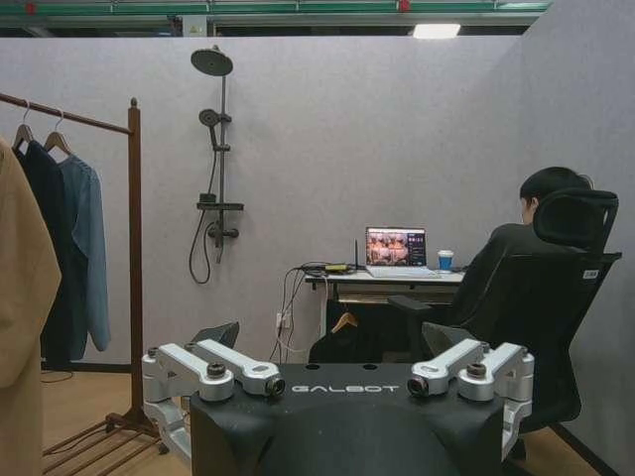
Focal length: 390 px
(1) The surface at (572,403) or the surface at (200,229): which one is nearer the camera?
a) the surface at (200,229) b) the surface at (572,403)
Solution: b)
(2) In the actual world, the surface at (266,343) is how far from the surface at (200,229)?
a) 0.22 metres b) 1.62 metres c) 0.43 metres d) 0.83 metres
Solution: d)
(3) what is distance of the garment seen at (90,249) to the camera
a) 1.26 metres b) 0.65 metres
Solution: a)
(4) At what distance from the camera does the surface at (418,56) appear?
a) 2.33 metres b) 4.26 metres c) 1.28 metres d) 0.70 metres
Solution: a)
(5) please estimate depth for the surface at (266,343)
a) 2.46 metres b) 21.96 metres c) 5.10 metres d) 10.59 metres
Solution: a)
